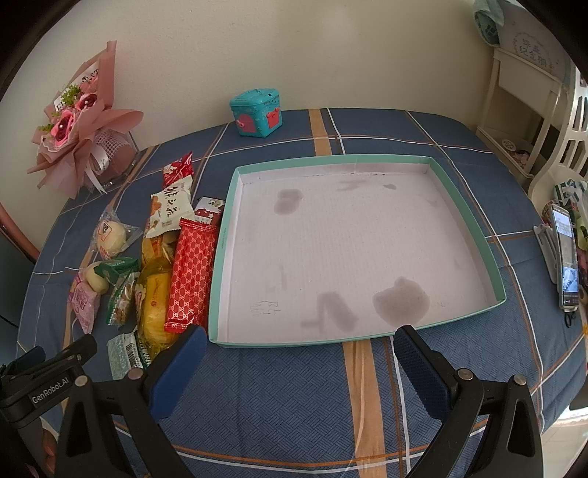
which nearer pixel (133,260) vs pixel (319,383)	Pixel (319,383).
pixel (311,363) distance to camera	182 mm.
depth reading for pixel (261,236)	255 mm.
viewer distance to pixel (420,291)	202 mm.
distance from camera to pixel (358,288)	212 mm.
